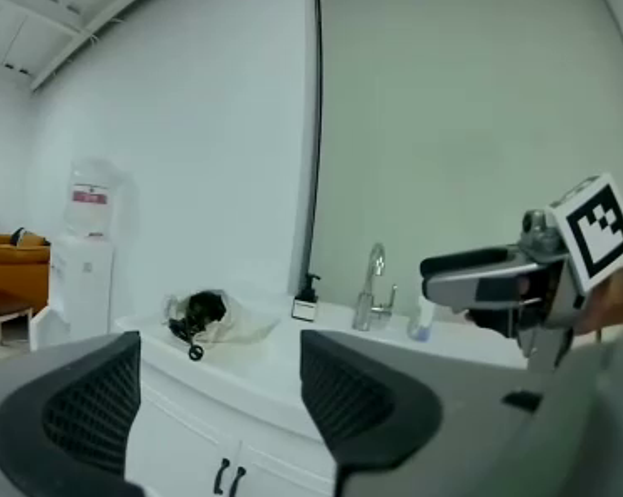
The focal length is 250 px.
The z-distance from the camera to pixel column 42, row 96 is 70.8 inches.
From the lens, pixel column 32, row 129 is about 74.0 inches away.
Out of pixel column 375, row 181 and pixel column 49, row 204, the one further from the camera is pixel column 49, row 204.
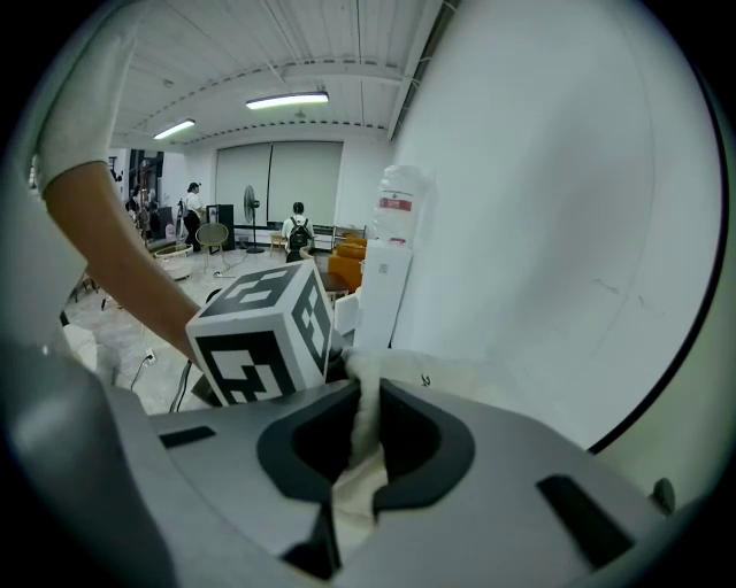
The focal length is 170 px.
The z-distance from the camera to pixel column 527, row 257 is 10.9 inches.
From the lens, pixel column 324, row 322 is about 4.7 inches away.
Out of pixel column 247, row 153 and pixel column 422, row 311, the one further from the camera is pixel column 247, row 153.
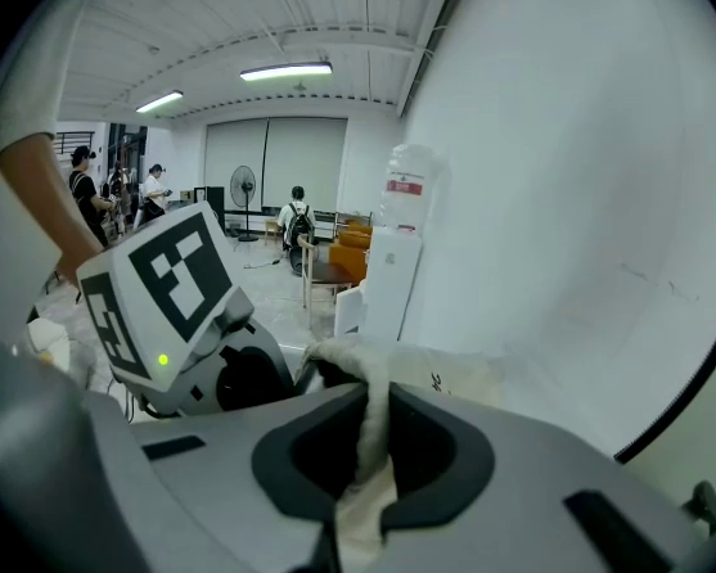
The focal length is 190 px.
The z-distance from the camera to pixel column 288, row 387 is 7.1 inches.
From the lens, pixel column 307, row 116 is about 130.9 inches away.
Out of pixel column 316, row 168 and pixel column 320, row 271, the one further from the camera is pixel column 316, row 168.
